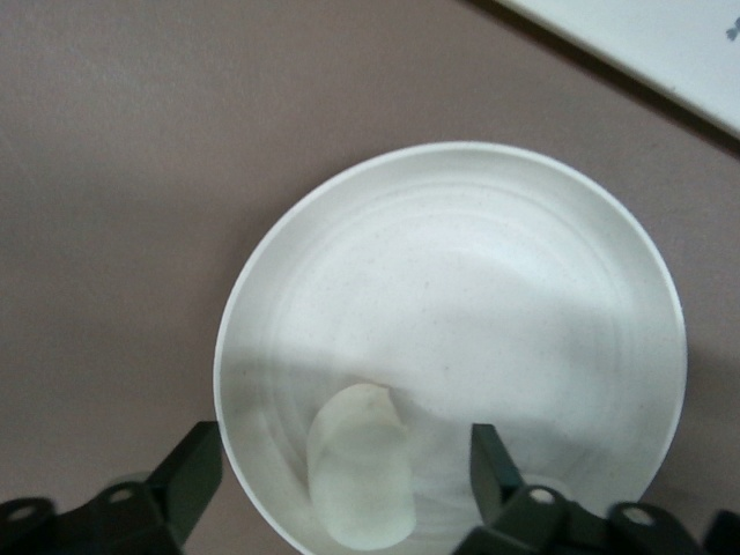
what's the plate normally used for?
It's normally used for serving or holding food.
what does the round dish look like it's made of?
It looks like ceramic or a hard plastic with a matte white finish.
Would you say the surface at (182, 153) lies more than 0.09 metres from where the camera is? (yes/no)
yes
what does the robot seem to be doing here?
It seems to be reaching for the pale, rounded item with its open gripper.
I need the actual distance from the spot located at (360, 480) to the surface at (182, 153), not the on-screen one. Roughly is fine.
0.15 metres
